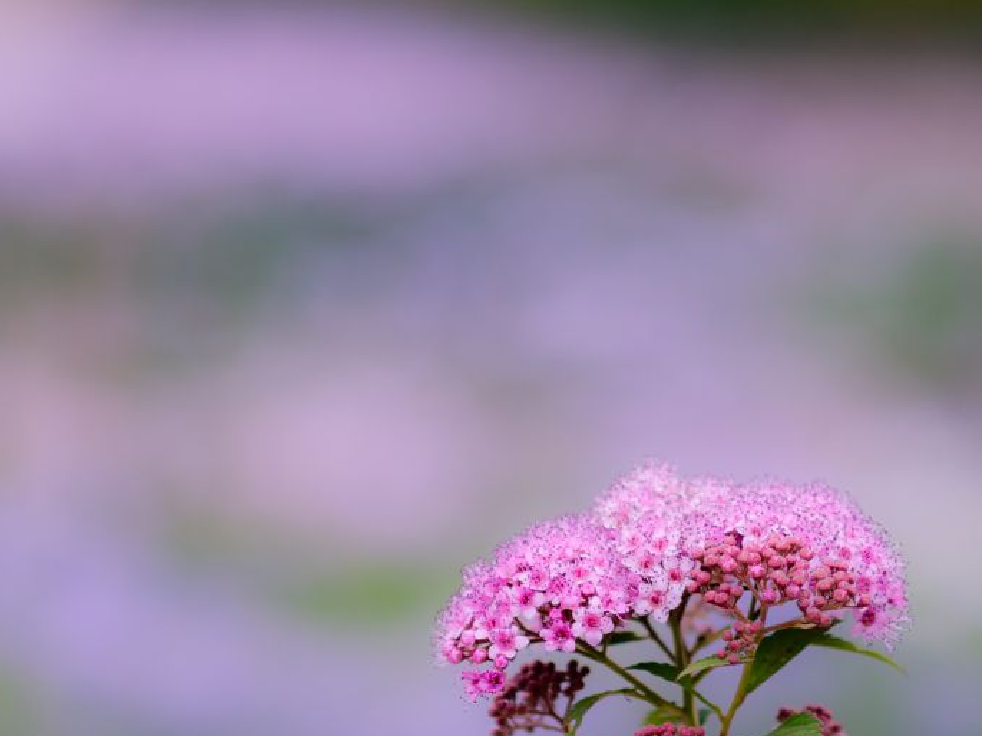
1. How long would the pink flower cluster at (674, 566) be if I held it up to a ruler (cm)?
7.6 centimetres
